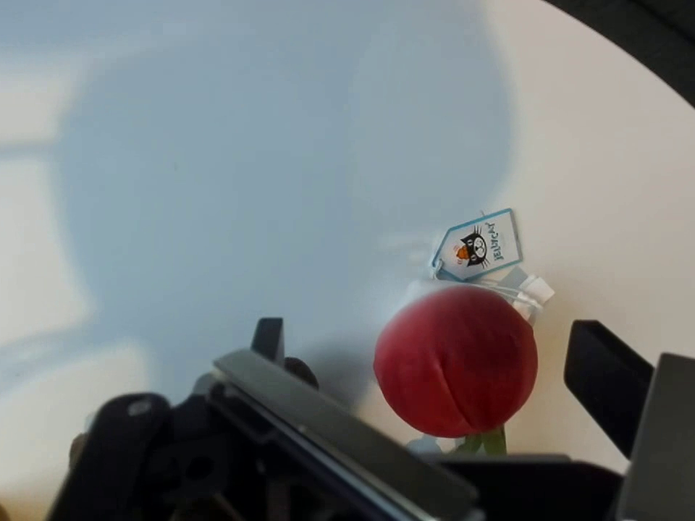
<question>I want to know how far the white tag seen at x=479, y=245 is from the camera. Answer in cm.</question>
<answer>29.5 centimeters</answer>
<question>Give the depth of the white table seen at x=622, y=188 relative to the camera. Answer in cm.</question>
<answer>29.5 centimeters</answer>
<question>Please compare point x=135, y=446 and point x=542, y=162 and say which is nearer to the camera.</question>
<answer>point x=135, y=446</answer>
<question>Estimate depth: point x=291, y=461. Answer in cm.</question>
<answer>8.9 centimeters</answer>
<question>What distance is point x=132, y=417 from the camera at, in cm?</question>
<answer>9.9 centimeters</answer>
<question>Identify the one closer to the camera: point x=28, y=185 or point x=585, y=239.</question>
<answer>point x=28, y=185</answer>
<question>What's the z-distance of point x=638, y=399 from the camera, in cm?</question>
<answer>12.9 centimeters</answer>
